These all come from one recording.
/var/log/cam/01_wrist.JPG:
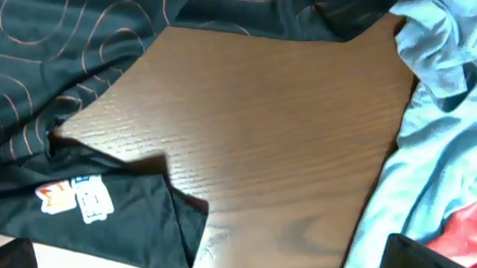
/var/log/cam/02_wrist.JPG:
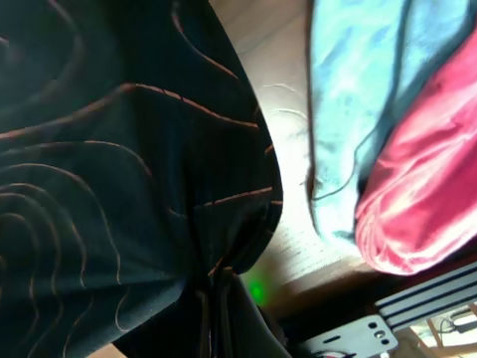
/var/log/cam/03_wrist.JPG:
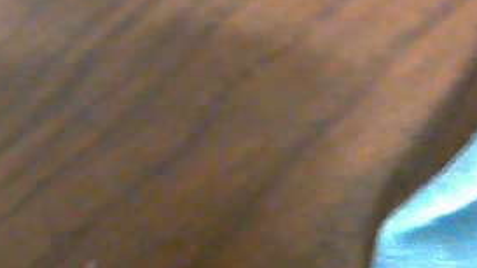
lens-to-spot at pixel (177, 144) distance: 109 millimeters
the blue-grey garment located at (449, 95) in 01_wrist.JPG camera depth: 281 millimeters
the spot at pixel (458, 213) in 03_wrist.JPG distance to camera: 103 millimeters
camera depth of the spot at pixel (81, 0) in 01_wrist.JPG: 241 millimeters
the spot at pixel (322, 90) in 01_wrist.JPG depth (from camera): 291 millimeters
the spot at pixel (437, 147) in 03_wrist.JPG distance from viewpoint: 113 millimeters
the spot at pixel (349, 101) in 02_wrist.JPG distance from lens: 172 millimeters
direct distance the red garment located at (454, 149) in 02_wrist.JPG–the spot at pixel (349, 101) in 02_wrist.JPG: 65 millimeters
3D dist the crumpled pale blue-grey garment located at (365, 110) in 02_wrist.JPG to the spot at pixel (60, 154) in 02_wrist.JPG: 169 millimeters
